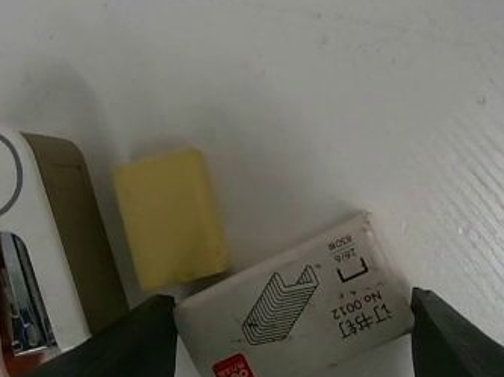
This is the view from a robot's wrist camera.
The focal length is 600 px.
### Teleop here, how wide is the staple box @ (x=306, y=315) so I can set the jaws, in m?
0.029 m

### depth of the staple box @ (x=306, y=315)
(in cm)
14.2 cm

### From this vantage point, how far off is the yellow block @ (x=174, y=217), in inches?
5.8 in

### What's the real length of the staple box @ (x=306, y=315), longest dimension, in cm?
5.3 cm

